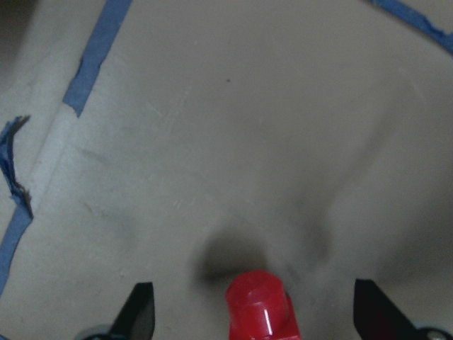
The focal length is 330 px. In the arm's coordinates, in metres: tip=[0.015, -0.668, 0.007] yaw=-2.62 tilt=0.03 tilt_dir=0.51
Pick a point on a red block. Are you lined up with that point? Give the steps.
Red block: at (257, 307)
Going straight down, the gripper lands at: (252, 288)
Offset right in the picture ≈ 0.002 m
Offset up in the picture ≈ 0.001 m
Picture right, in the arm's axes = (cos(yaw), sin(yaw)) = (cos(-2.62), sin(-2.62)) = (-0.867, -0.498)
Picture up, in the arm's axes = (-sin(yaw), cos(yaw)) = (0.498, -0.867)
Move = offset right × picture right + offset up × picture up = 0.002 × (-0.867, -0.498) + 0.001 × (0.498, -0.867) = (-0.001, -0.002) m
New position = tip + move = (0.015, -0.668) + (-0.001, -0.002) = (0.014, -0.670) m
Length of the move = √((-0.001)² + (-0.002)²) = 0.002 m
Lined up (within 0.02 m)? 0.002 < 0.02, so yes
